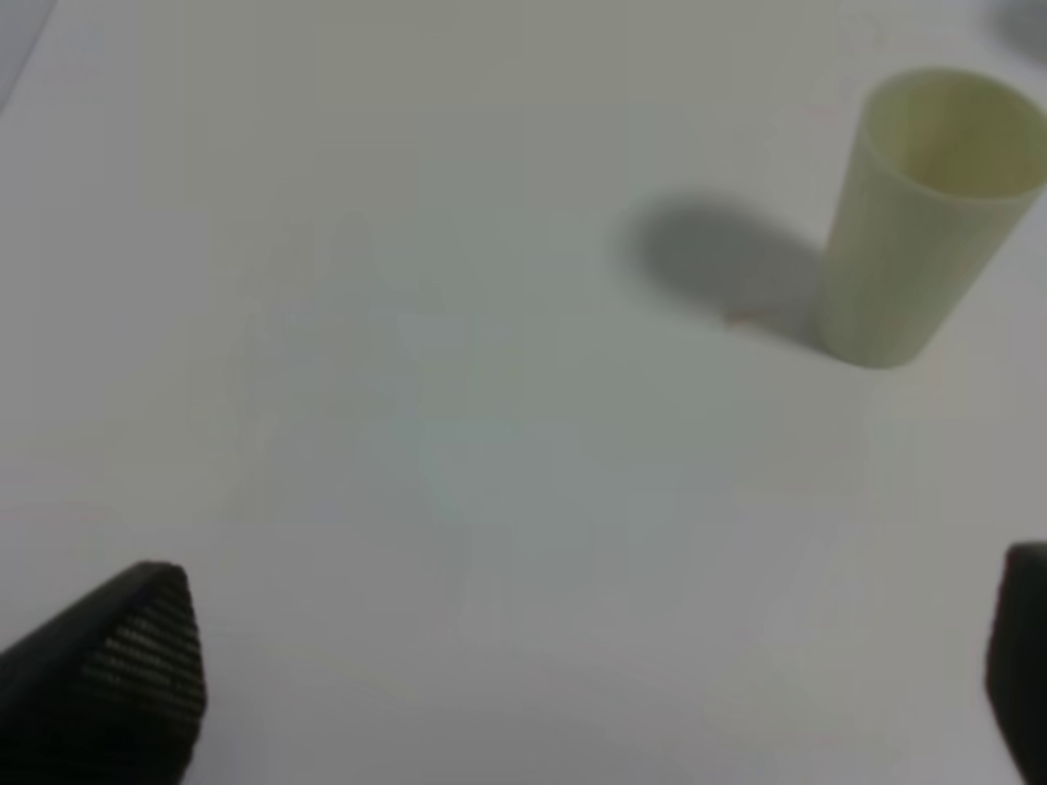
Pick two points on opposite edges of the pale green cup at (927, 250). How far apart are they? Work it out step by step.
Real size: about 11.5 cm
Edges: (898, 365), (973, 72)
Apparent size = sqrt((973 - 898)^2 + (365 - 72)^2) = 302 px
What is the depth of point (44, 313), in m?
0.424
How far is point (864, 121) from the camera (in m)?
0.337
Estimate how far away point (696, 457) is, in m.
0.379
